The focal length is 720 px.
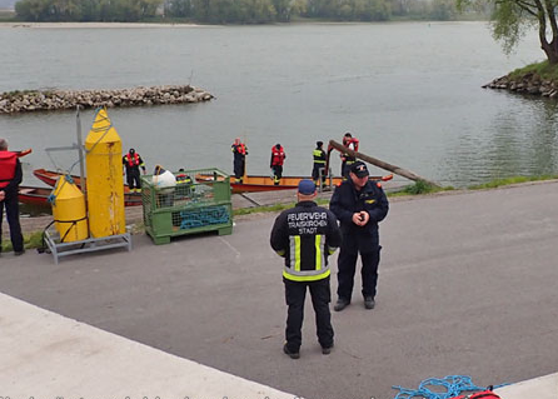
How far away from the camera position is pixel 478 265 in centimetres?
948

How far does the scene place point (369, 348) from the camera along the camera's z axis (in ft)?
23.3

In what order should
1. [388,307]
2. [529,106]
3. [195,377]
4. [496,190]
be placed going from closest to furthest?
[195,377] < [388,307] < [496,190] < [529,106]

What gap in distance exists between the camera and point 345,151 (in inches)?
577

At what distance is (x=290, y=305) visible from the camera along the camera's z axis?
680cm

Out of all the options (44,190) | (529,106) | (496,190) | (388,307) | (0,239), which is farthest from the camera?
(529,106)

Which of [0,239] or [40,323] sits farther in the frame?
[0,239]

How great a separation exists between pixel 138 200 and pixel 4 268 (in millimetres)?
9263

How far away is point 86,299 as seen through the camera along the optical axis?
864cm

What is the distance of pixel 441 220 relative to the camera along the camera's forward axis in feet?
38.5

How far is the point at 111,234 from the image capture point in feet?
34.3

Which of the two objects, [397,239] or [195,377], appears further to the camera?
[397,239]

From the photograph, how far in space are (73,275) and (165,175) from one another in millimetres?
2128

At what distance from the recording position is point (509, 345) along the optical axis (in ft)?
23.2

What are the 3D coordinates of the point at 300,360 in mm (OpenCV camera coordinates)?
(211, 1535, 6858)

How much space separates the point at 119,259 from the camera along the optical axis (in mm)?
10120

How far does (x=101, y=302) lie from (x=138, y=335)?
1169 millimetres

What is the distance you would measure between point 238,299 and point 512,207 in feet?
20.2

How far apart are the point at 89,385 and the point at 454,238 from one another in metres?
6.84

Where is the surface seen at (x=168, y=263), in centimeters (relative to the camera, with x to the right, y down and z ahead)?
(-150, 87, 989)

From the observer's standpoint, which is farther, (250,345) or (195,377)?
(250,345)

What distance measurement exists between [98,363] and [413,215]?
7603mm

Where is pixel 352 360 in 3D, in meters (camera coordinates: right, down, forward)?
(0.70, 1.53, 6.83)
